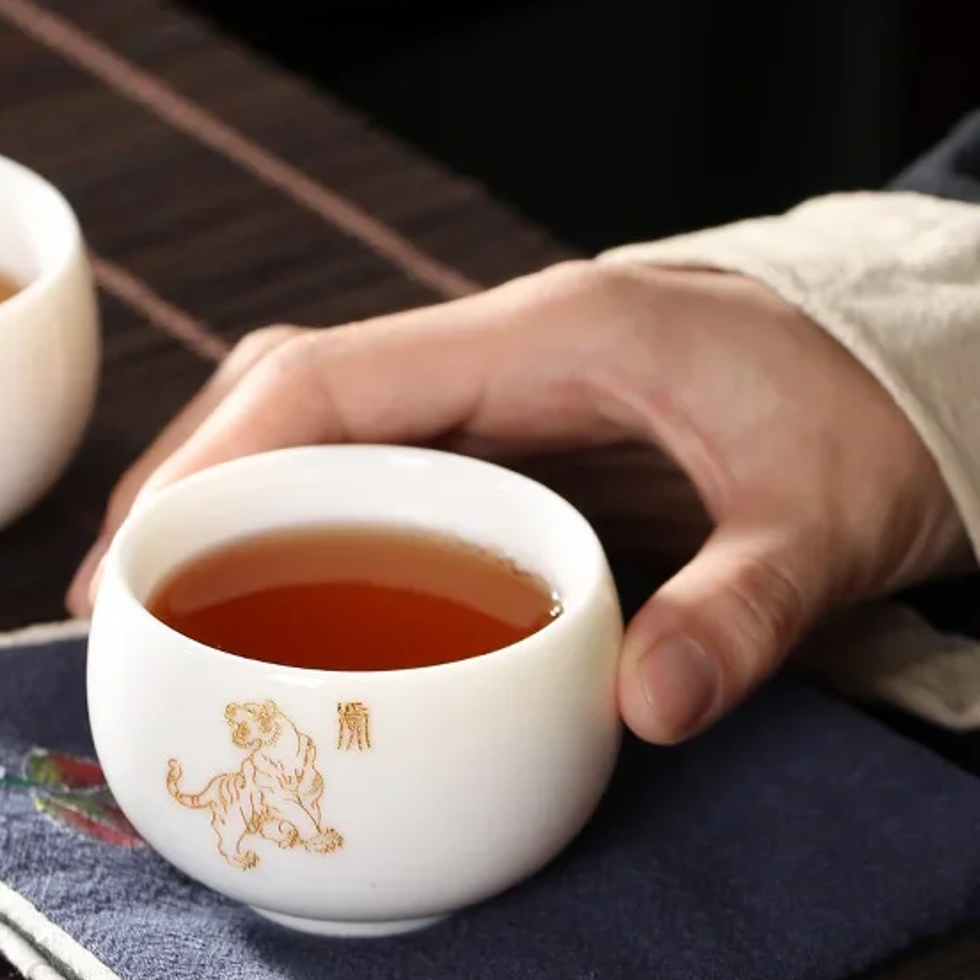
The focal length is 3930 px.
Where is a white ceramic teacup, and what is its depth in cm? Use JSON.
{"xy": [354, 739], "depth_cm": 50.2}
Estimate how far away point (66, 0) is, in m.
0.775
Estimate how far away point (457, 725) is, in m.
0.503
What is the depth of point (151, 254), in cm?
69.2
